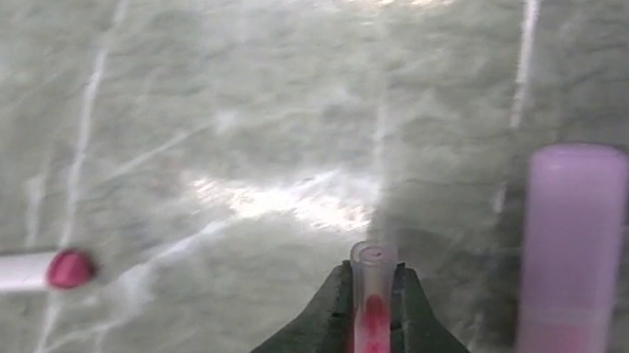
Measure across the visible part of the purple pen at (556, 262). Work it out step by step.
Physical size ≈ 2.3 cm
Edge pixels: (523, 260), (617, 267)
Size in pixels = √((617 − 523)² + (267 − 260)²) = 94 px
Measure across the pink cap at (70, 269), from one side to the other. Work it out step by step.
Physical size ≈ 1.2 cm
Edge pixels: (70, 250), (70, 287)
Size in pixels = 287 − 250 = 37 px
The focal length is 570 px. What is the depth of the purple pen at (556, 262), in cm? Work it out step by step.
Depth = focal length × physical size / size in pixels = 570 × 2.3 / 94 = 13.9 cm
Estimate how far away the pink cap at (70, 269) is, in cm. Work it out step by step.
Depth = focal length × physical size / size in pixels = 570 × 1.2 / 37 = 18.5 cm
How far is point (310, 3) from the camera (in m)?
0.151
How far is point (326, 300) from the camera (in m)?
0.118
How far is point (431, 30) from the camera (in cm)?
14.7
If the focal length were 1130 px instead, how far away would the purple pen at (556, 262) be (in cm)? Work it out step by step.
Depth = focal length × physical size / size in pixels = 1130 × 2.3 / 94 = 27.6 cm
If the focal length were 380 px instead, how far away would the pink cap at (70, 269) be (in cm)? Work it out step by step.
Depth = focal length × physical size / size in pixels = 380 × 1.2 / 37 = 12.3 cm
